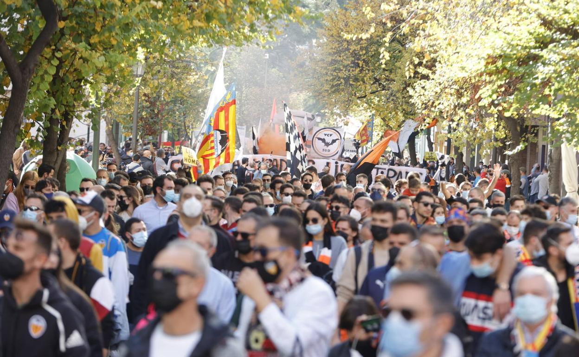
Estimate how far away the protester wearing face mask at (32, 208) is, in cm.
1815.6
